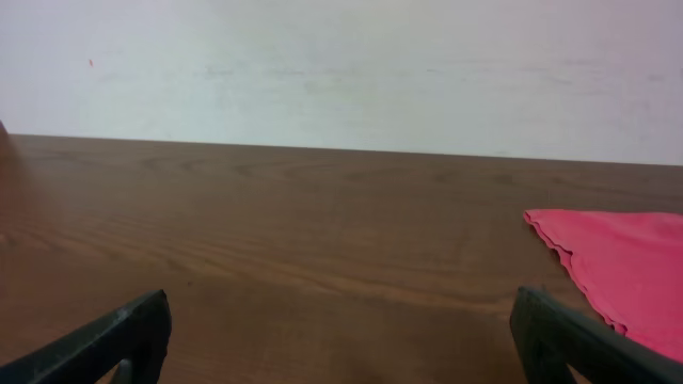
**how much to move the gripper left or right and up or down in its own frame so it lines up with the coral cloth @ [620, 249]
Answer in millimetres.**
right 299 and down 138

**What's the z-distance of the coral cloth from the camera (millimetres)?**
365

